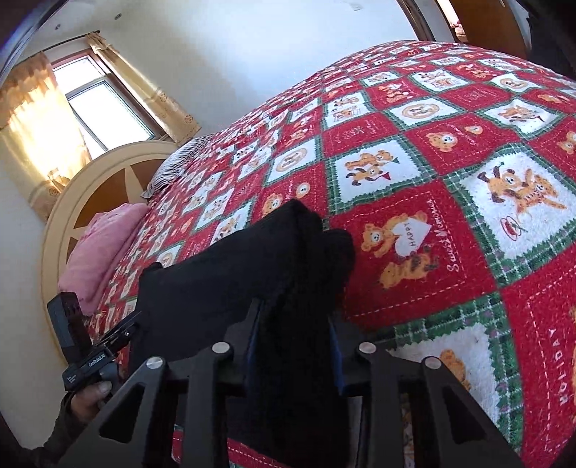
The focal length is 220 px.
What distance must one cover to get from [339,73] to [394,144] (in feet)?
2.32

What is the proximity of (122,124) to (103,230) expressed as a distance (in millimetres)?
1343

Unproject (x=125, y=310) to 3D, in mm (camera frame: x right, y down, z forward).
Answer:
(-334, 151, 350)

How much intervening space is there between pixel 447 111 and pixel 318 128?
0.21m

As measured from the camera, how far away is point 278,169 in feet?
1.02

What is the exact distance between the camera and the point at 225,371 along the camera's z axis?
0.211 ft

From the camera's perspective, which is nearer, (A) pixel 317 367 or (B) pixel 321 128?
(A) pixel 317 367

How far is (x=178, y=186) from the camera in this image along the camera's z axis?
0.82m

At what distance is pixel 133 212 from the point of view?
854 millimetres

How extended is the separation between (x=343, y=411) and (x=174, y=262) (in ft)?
1.09

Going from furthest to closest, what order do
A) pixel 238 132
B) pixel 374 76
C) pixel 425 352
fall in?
pixel 238 132
pixel 374 76
pixel 425 352

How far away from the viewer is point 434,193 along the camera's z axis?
0.13 metres

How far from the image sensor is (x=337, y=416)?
3.00 inches

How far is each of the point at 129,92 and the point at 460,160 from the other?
7.852 feet

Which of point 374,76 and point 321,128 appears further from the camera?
point 374,76

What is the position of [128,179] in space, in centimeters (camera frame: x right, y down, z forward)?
(-110.5, -39.6, 122.6)

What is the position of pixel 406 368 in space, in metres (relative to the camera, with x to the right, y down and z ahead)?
(0.043, 0.048, 0.062)

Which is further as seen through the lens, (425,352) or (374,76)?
(374,76)

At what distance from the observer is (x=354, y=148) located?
230 mm

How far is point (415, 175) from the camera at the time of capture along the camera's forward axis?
0.15 m

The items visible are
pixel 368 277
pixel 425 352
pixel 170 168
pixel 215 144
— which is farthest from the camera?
pixel 170 168

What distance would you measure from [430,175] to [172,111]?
2.13 m

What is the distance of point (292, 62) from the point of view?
5.656ft
